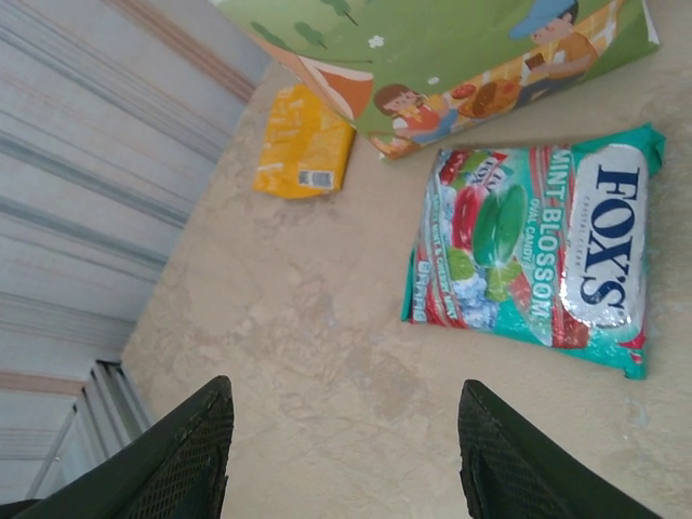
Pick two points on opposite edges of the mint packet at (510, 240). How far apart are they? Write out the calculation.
Real size: about 13.4 cm
Endpoints: (419, 232), (645, 252)
Apparent size = sqrt((645 - 419)^2 + (252 - 232)^2) = 227 px
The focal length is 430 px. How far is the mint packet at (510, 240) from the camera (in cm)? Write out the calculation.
Distance from the camera = focal length * real size / apparent size = 430 * 13.4 / 227 = 25.4 cm
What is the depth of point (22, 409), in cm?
60.5
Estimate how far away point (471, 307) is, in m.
0.26
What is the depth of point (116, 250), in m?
0.62
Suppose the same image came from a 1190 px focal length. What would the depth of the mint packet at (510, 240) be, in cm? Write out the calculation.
Distance from the camera = focal length * real size / apparent size = 1190 * 13.4 / 227 = 70.2 cm
